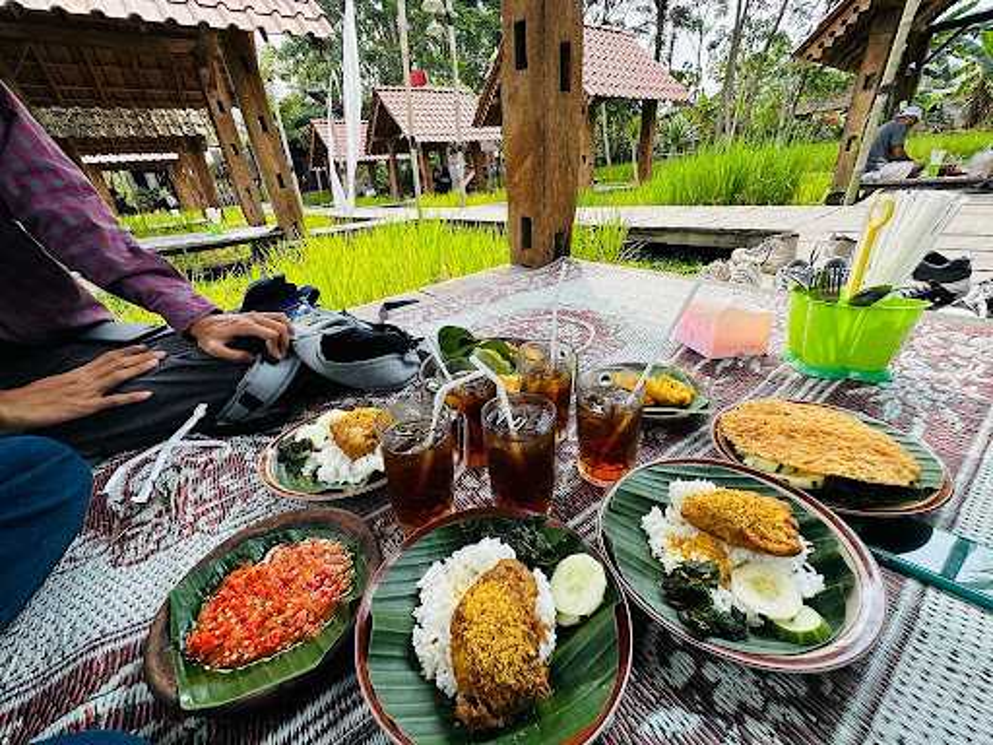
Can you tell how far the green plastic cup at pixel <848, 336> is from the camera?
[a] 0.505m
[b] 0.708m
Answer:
b
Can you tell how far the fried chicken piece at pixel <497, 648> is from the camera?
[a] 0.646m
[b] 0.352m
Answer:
b
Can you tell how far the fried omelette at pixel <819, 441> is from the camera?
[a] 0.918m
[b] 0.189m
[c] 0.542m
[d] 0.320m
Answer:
c
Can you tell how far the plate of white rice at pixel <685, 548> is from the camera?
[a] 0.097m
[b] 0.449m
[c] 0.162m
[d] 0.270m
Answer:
b
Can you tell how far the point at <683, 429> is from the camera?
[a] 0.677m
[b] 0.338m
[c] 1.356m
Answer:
a
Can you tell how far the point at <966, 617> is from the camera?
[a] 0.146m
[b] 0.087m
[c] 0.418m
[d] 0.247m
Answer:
c
